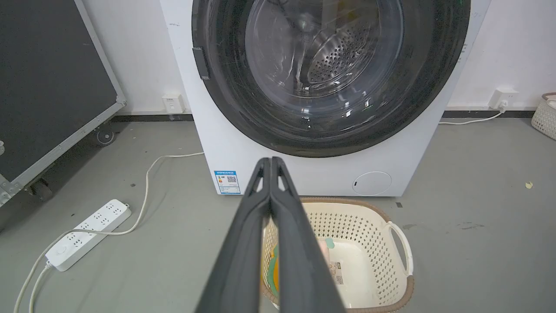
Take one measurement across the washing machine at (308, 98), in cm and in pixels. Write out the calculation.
Real size ~ 59.8 cm
Opposite edges: (185, 98), (449, 98)
Size in the image = 449 - 185 = 264 px
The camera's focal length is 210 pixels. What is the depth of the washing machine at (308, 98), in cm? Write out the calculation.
Depth = focal length * real size / size in the image = 210 * 59.8 / 264 = 47.6 cm
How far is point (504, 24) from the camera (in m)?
0.791
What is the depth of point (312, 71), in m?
0.477
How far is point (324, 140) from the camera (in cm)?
49.4
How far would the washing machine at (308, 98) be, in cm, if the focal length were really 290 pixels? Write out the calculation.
Depth = focal length * real size / size in the image = 290 * 59.8 / 264 = 65.7 cm
